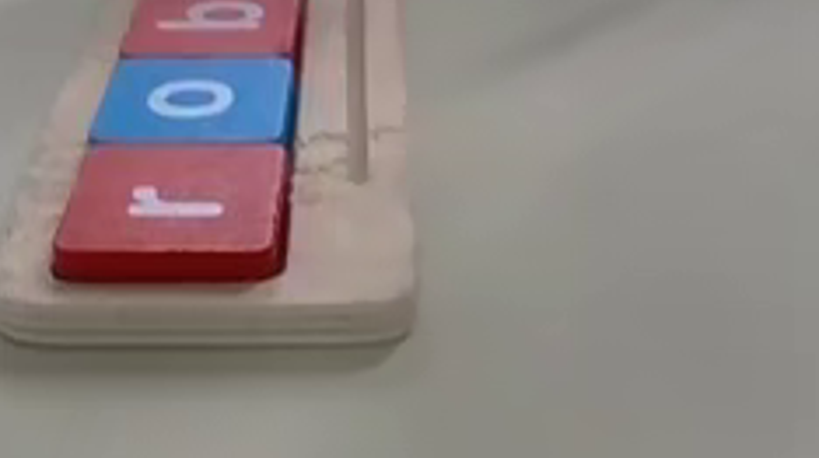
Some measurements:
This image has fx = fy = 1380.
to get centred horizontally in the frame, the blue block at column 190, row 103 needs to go right.
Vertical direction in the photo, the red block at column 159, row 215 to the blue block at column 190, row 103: up.
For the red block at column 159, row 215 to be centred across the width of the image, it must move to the right.
